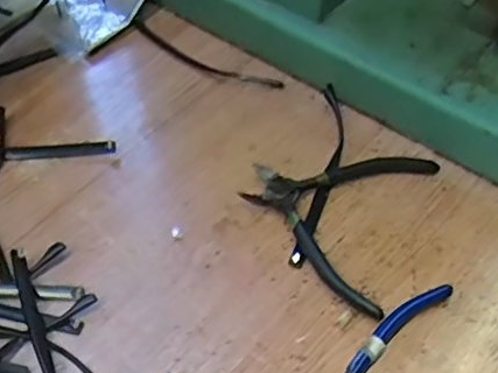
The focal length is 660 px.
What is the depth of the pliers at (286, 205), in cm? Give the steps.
Edge pixels: (254, 167), (439, 167)
Actual size across the line of sight ≈ 11.6 cm
Size in pixels = 439 - 254 = 185 px
Distance = focal length · actual size / size in pixels = 660 · 11.6 / 185 = 41.4 cm
